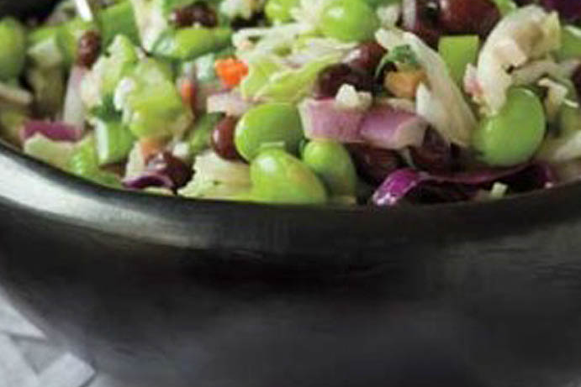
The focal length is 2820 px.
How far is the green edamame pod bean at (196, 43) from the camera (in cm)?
71.6
